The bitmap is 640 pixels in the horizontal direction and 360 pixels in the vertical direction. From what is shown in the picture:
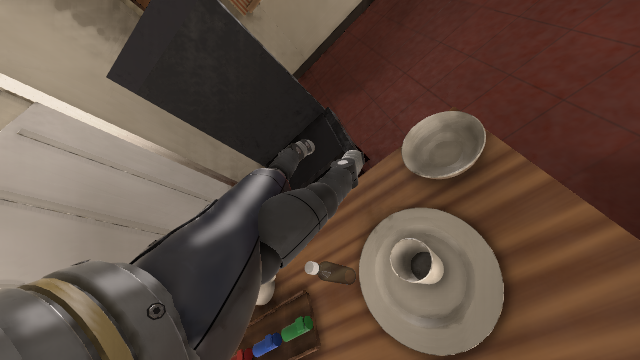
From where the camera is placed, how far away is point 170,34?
82.4 centimetres

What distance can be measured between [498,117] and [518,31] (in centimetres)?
58.2

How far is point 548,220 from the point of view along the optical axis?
33.9 centimetres

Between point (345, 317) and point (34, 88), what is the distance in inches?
60.65

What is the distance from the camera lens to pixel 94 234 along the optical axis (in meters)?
0.755

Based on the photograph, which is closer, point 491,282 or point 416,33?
point 491,282

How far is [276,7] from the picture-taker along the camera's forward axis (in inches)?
89.93

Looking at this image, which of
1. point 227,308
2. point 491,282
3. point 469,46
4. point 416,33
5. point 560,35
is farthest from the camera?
point 416,33

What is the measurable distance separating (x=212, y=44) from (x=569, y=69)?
1609 mm

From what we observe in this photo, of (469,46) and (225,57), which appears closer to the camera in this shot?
(225,57)

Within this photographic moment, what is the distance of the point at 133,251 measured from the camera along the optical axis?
0.811m

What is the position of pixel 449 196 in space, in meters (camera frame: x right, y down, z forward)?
(0.253, 0.032, 0.440)

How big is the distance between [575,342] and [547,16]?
171.6 centimetres

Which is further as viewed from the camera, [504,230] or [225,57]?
[225,57]

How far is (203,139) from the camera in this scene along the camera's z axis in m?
1.656

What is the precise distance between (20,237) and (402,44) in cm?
235.2

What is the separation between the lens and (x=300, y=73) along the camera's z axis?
9.149 feet

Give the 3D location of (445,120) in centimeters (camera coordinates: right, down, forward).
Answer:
(26.5, -12.5, 47.5)

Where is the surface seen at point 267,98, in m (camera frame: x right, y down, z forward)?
(-0.254, -0.394, 1.089)

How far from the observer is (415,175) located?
0.502 m

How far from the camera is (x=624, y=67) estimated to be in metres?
0.944

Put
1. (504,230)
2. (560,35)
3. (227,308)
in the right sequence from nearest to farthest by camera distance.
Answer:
(227,308) → (504,230) → (560,35)

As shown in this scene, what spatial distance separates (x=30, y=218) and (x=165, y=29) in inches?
28.89
